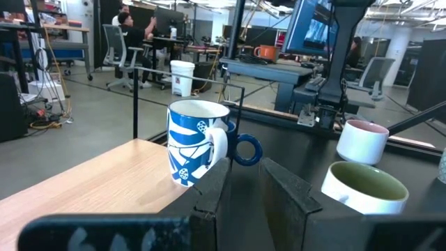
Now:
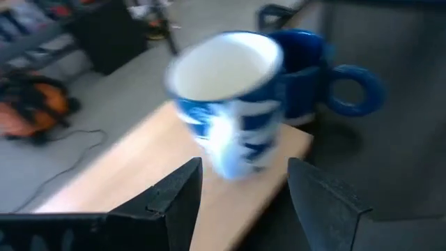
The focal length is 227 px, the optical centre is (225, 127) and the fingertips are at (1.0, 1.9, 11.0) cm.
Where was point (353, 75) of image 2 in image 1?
[248, 139]
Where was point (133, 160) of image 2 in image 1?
[97, 175]
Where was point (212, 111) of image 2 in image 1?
[209, 124]
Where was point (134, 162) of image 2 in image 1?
[99, 177]
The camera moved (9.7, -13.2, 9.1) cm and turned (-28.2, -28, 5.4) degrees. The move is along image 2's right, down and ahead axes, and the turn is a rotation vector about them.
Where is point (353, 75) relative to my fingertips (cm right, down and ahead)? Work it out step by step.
Match in image 1: (248, 139)
Lens distortion: small
Without the rotation = (248, 139) rotated by (28.2, 28, -5.4) degrees = (386, -3)
Parallax in y = -3 - 75 = -78 px
Pixels from centre = -3 - 127 = -130 px
Depth = (focal length * move down - pixels from centre * move ahead) / parallax = (227 * (-13.2) - (-130) * 9.1) / (-78) = (-2996.4 - (-1183)) / (-78) = -1813.4 / (-78) = 23.2 cm
Right of the camera: about 13.3 cm
Down from the camera: about -5.4 cm
From the fingertips = (right, down, depth) - fingertips = (13.3, -5.4, 23.2) - (1.0, 1.9, 11.0) = (12.3, -7.3, 12.2) cm
Would the fingertips close on that exact spot? no
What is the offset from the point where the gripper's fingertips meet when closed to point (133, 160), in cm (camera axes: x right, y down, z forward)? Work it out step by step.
Match in image 1: (97, 175)
Lens distortion: small
Without the rotation = (97, 175) rotated by (28.2, 28, -5.4) degrees = (220, 65)
Parallax in y = 65 - 160 = -95 px
Pixels from centre = 65 - 127 = -62 px
Depth = (focal length * move down - pixels from centre * move ahead) / parallax = (227 * (-13.2) - (-62) * 9.1) / (-95) = (-2996.4 - (-564.2)) / (-95) = -2432.2 / (-95) = 25.6 cm
Right of the camera = (x - centre x) * depth / focal length = (133 - 225) * 25.6 / 227 = -10.4 cm
Down from the camera = (y - centre y) * depth / focal length = (160 - 127) * 25.6 / 227 = 3.7 cm
From the fingertips = (right, down, depth) - fingertips = (-10.4, 3.7, 25.6) - (1.0, 1.9, 11.0) = (-11.4, 1.8, 14.6) cm
Would the fingertips close on that exact spot? no
